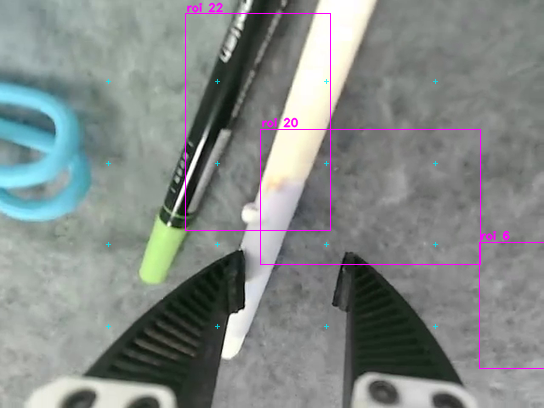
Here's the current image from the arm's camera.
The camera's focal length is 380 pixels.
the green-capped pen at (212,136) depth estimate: 4 in
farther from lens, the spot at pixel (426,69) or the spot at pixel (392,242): The spot at pixel (392,242)
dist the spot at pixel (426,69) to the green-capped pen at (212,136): 2 in
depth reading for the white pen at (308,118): 4 in
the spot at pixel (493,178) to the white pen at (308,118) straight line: 2 in
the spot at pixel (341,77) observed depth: 4 in
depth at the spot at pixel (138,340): 3 in
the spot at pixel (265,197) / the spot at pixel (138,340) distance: 2 in
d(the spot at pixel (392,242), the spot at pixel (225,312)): 2 in
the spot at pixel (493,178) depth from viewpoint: 4 in
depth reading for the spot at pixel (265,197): 4 in
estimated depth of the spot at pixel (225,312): 4 in
